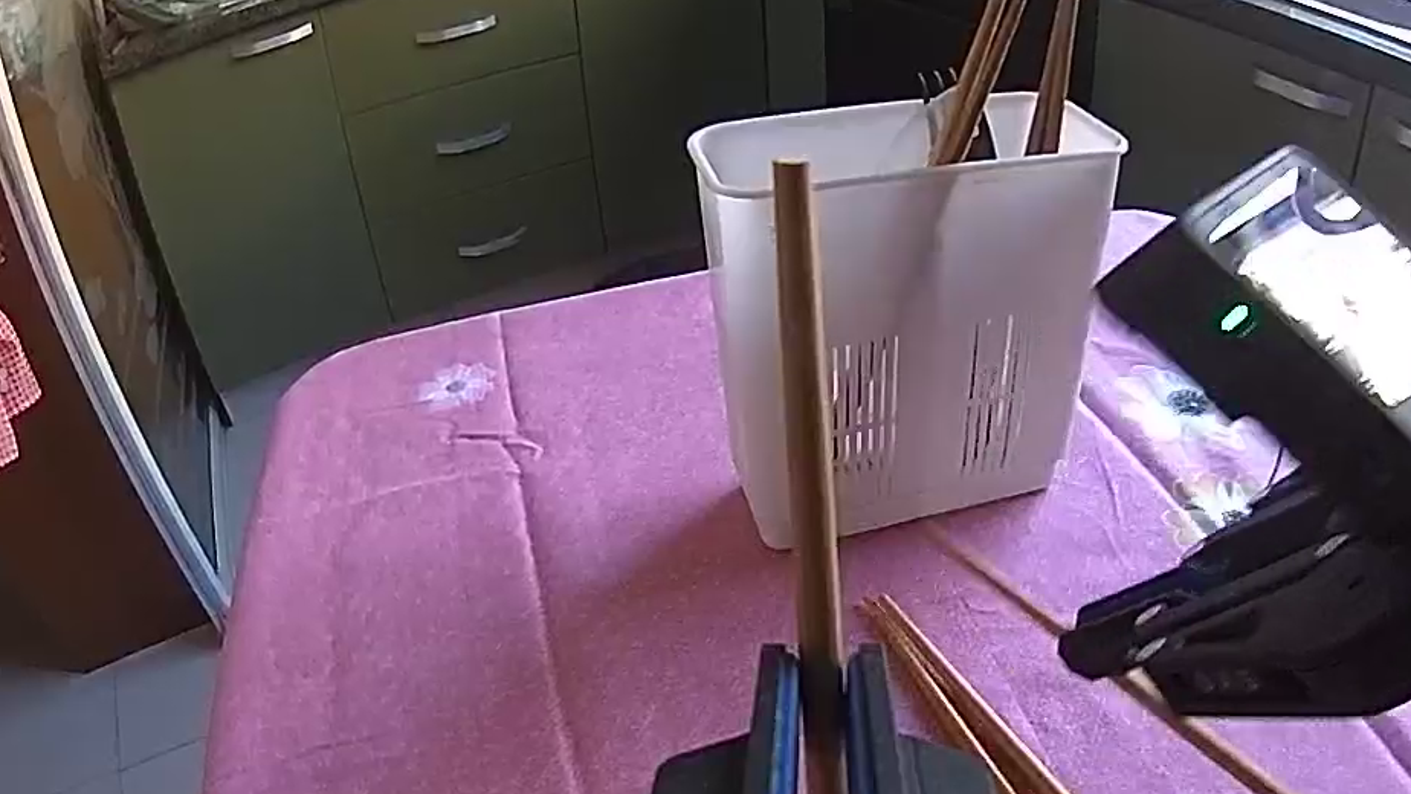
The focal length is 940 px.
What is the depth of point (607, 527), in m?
0.385
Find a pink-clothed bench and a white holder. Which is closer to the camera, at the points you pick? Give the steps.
Pink-clothed bench: pixel (519, 577), depth ≈ 36.2 cm
White holder: pixel (901, 303), depth ≈ 30.7 cm
Depths: 30.7 < 36.2
Closer to the camera: white holder
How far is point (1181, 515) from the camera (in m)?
0.379
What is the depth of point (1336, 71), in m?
0.814
